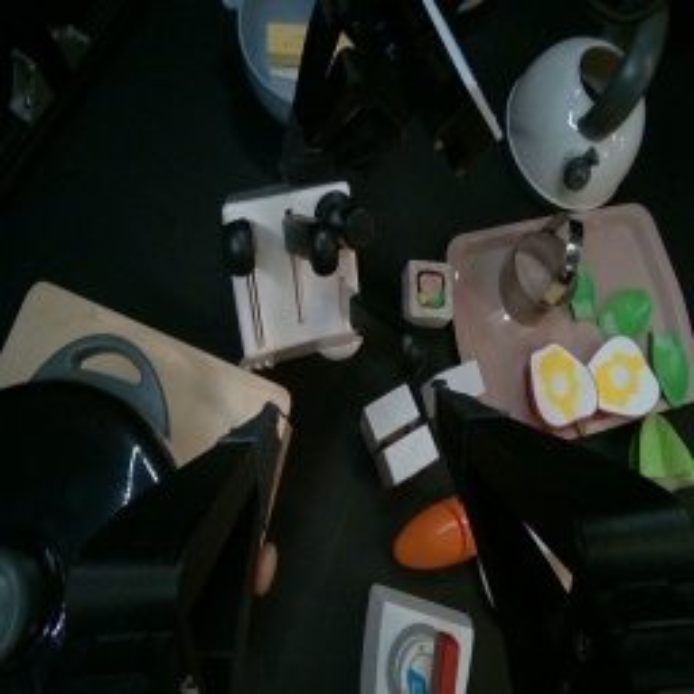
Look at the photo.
Input: Compute the depth of the point at (147, 608) in camera coordinates.
Output: ~68 mm
Input: Camera-to-point at (136, 600) range?
Output: ~68 mm
Input: What's the z-distance of the point at (277, 69) from the camera?
Output: ~447 mm
